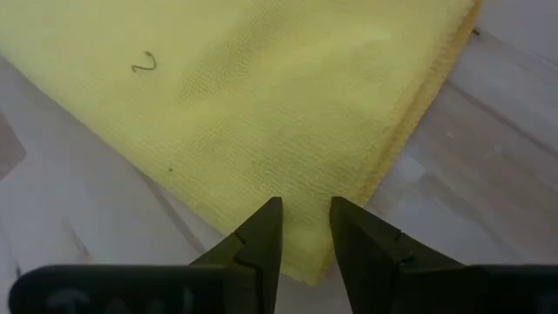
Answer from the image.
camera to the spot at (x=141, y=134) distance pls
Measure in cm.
Maybe 13.0 cm.
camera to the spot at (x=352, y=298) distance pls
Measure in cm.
Maybe 8.3 cm.
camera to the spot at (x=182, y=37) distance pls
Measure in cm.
Maybe 13.9 cm.
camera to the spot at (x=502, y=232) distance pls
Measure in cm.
Maybe 9.8 cm.
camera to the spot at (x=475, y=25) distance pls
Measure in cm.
Maybe 11.6 cm.
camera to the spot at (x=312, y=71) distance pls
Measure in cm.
Maybe 12.1 cm.
